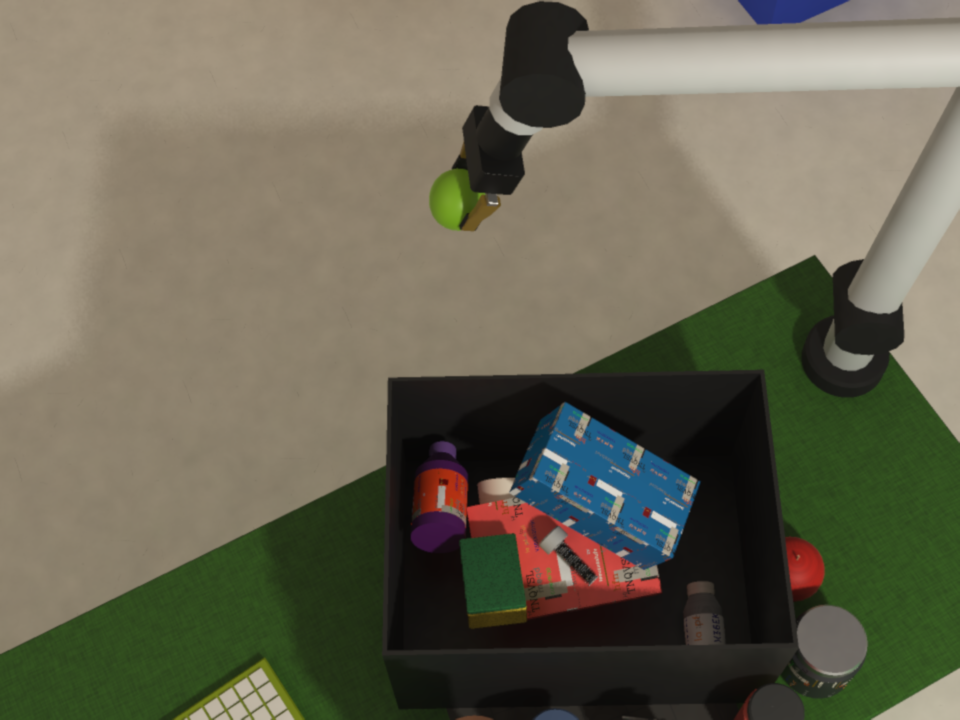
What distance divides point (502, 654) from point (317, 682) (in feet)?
0.985

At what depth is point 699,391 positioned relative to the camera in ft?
4.842

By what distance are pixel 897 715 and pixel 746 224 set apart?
93.5cm

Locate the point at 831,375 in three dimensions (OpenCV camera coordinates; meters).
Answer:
(0.425, 0.019, 1.643)

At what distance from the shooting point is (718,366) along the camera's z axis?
169.1cm

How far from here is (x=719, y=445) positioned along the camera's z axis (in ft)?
5.264

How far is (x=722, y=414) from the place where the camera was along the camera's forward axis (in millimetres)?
1528

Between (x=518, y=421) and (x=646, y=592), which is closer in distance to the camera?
(x=646, y=592)

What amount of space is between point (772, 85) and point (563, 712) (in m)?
0.646

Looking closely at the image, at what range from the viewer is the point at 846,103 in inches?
106.05

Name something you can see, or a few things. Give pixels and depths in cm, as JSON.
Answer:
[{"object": "bolt", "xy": [567, 554], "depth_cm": 144.2}, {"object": "bottle", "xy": [703, 616], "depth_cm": 149.6}]

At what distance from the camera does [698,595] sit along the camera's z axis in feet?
4.968

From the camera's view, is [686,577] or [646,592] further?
[686,577]

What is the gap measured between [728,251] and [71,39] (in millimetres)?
1415

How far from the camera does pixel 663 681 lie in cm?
140.9

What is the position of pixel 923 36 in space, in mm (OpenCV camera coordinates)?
(378, -276, 1158)

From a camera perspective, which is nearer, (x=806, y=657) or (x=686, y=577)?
(x=806, y=657)

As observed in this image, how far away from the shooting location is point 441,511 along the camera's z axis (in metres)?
1.460
